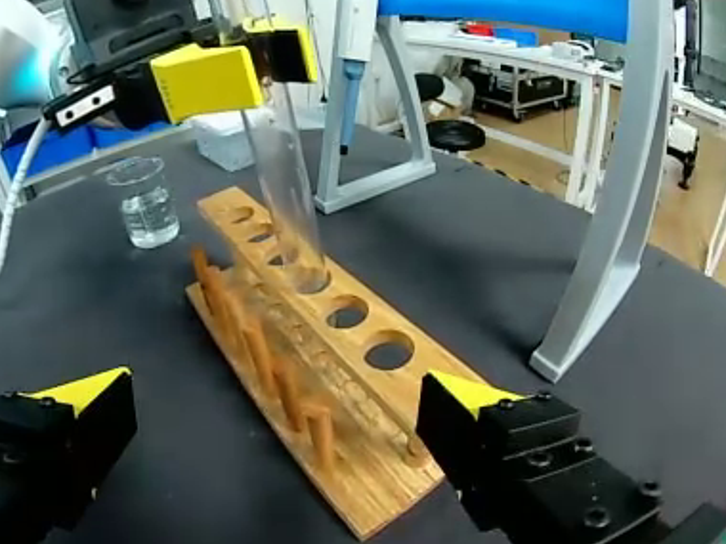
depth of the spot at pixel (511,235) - 15.0 in
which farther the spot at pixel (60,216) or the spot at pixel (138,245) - the spot at pixel (60,216)
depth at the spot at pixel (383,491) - 7.2 in
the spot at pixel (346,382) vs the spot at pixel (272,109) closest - the spot at pixel (272,109)
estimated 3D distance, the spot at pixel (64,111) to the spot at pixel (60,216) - 17.2 in
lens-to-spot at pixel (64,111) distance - 5.4 in
